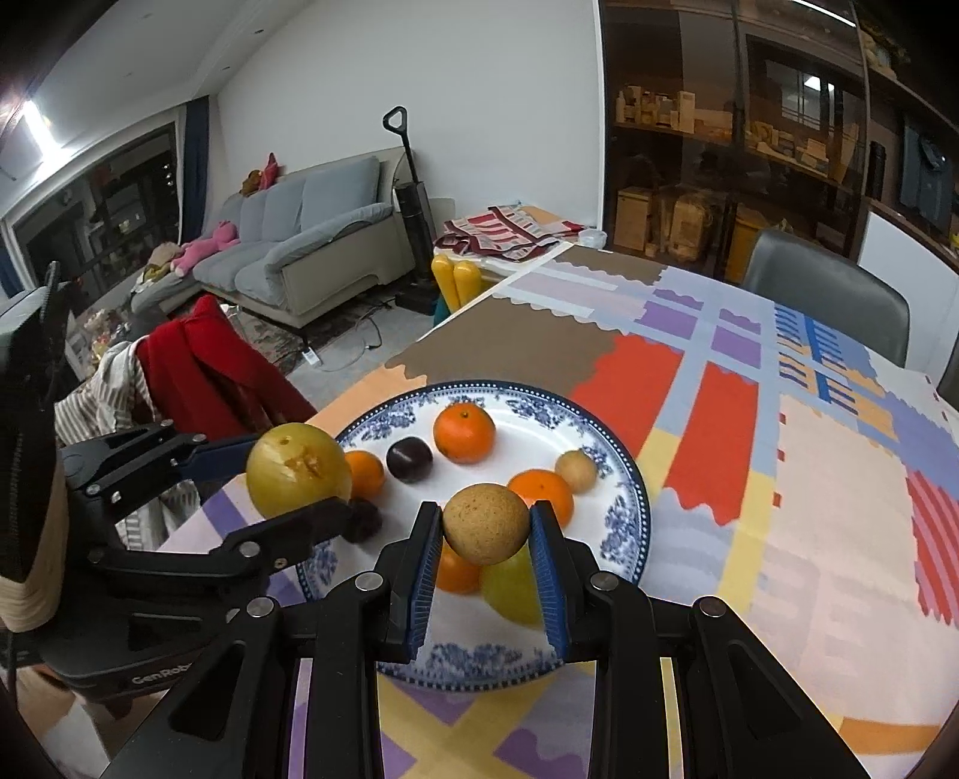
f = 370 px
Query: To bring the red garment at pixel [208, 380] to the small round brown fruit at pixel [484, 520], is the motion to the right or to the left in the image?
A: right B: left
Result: A
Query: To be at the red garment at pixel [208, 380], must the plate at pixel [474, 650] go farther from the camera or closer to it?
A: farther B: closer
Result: A
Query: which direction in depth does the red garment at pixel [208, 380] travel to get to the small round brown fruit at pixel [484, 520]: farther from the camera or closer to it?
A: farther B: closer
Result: B
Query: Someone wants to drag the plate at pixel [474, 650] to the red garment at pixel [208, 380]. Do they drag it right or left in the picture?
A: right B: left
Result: B
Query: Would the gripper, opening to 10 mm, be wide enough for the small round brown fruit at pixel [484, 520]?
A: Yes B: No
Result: B
